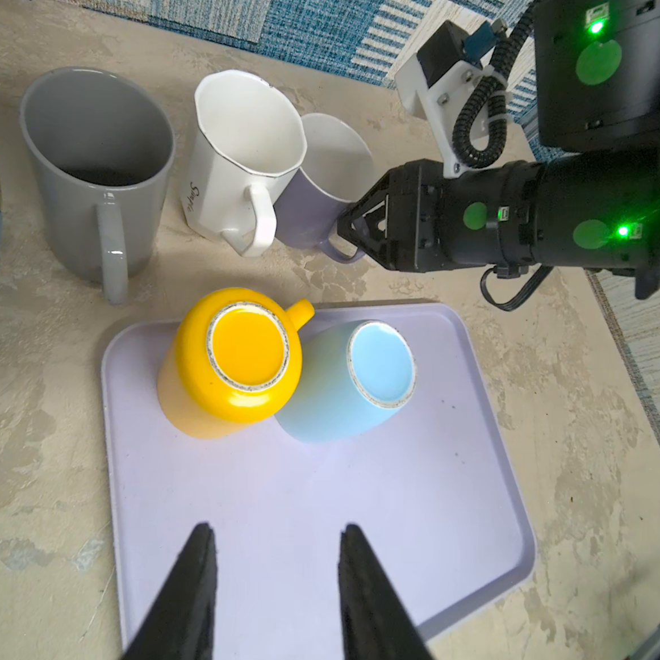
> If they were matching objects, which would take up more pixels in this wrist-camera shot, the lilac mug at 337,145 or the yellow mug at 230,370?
the yellow mug
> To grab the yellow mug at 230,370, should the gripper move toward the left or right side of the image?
left
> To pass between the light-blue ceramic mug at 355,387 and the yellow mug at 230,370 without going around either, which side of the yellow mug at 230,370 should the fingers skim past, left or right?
right
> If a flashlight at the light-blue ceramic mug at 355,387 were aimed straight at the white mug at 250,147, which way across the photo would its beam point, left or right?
left
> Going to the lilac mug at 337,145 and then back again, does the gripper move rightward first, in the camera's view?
yes
